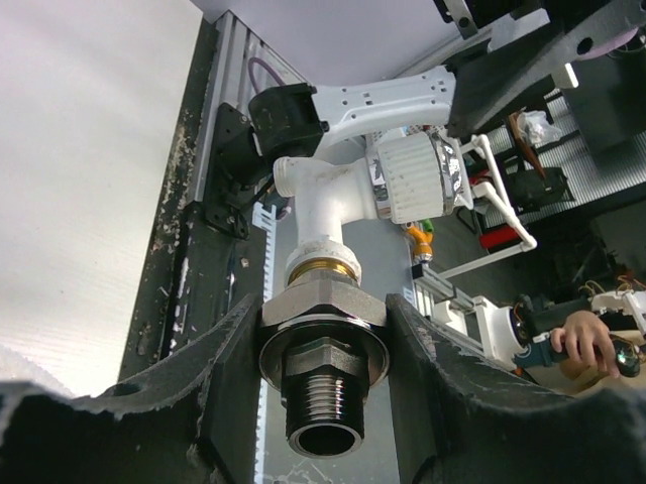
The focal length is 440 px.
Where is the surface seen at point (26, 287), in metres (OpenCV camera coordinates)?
(-0.235, 0.036, 0.347)

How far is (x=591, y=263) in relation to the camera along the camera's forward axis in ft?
12.837

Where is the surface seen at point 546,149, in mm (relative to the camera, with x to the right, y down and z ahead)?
(2051, -847, 3943)

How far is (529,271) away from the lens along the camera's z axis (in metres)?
4.429

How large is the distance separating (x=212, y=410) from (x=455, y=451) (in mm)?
43

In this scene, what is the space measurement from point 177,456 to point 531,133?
11.152ft

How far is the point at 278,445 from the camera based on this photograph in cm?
47.8

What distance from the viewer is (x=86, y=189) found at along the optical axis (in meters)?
0.415

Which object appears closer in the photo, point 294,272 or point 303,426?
point 303,426

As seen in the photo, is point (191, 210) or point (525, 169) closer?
point (191, 210)

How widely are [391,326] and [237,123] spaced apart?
1.772ft

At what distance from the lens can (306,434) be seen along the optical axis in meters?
0.111

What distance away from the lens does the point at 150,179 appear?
1.562 feet

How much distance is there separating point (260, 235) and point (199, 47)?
29.4 cm

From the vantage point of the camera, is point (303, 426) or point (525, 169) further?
point (525, 169)

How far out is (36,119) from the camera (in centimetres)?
40.0

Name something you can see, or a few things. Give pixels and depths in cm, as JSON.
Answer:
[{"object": "silver threaded fitting", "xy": [324, 344], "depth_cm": 11.4}]

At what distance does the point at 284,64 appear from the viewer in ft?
2.567
